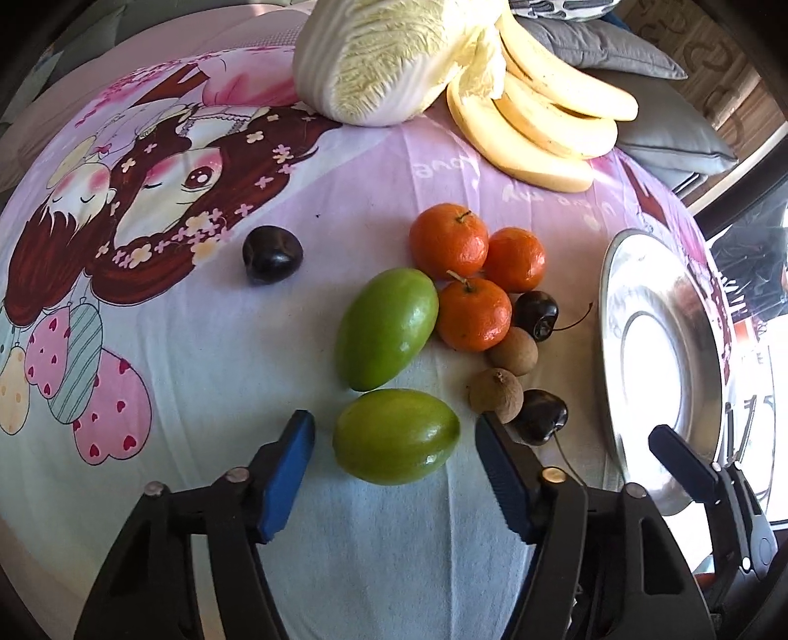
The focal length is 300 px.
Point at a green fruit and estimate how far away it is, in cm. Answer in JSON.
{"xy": [392, 436], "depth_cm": 10.2}
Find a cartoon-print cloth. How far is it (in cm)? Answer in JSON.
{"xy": [143, 361], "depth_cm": 11.3}
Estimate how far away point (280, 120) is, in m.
0.17
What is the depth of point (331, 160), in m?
0.17
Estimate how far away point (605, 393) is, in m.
0.16
